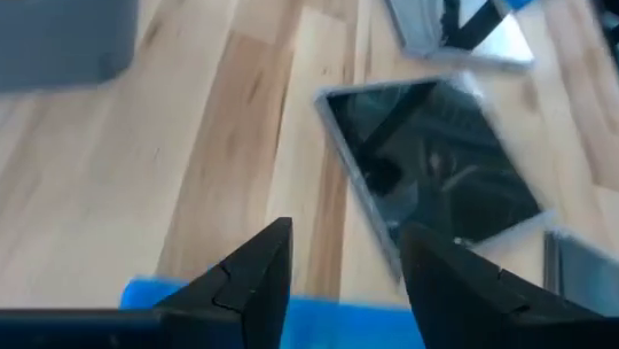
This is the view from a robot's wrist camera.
Give me the depth of pixel (467, 280).
A: 6.9 centimeters B: 1.9 centimeters C: 3.6 centimeters D: 1.0 centimeters
A

Estimate, in the real 3D scene, the distance from pixel (432, 153) to pixel (101, 278).
A: 35.3 centimeters B: 20.5 centimeters
B

Tell me how far it is between pixel (283, 196) and pixel (530, 193).
A: 67.0 centimeters B: 18.9 centimeters C: 35.6 centimeters
B

What is the distance between the camera and pixel (275, 231)?
A: 5.2 centimeters B: 2.8 centimeters C: 9.5 centimeters
C

Pixel (283, 196) vs pixel (530, 193): is the first one farther from the camera?
A: Yes B: No
B

